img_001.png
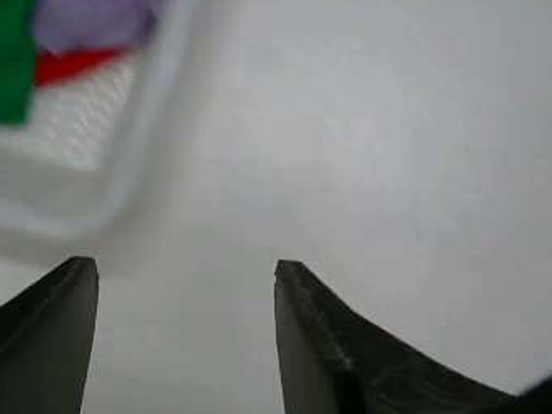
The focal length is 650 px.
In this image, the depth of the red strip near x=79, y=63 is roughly 41.3 centimetres.
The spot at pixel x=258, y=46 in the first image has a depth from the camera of 42.6 centimetres.
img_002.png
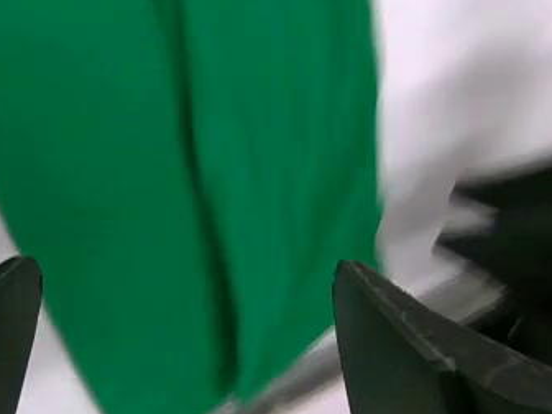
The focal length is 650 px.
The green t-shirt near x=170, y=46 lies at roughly 27.2 centimetres from the camera.
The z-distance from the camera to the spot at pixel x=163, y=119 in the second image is 28.3 centimetres.
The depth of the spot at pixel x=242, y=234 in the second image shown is 33.6 centimetres.
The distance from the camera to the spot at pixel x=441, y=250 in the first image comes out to 42.5 centimetres.
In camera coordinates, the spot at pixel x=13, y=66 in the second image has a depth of 23.4 centimetres.
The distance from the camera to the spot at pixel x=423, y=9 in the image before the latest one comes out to 43.3 centimetres.
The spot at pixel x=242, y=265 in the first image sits 41.9 centimetres from the camera.
